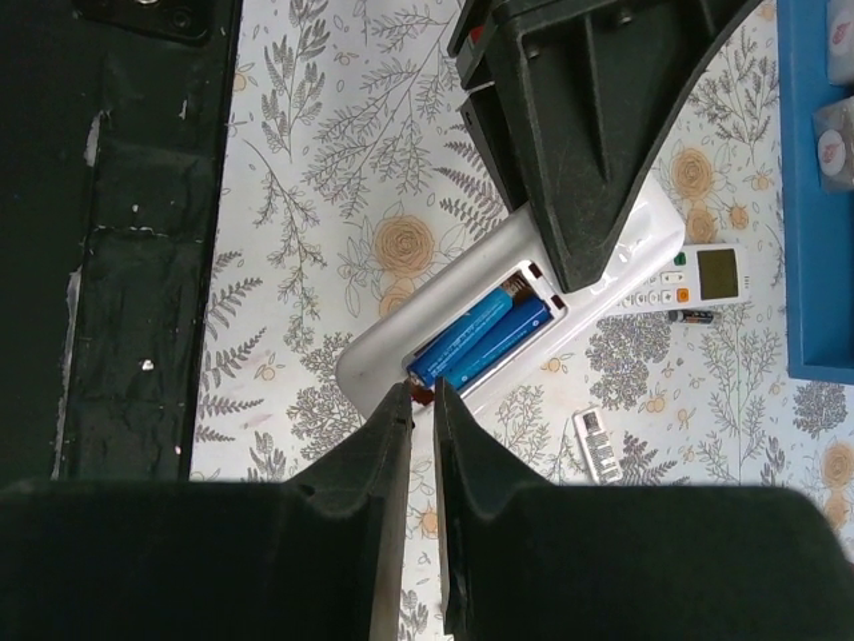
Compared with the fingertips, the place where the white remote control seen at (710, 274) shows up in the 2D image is higher.
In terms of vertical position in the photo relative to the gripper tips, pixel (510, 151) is further up.
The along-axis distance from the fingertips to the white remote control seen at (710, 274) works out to 194 mm.
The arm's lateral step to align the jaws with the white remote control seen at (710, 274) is 208 mm right.
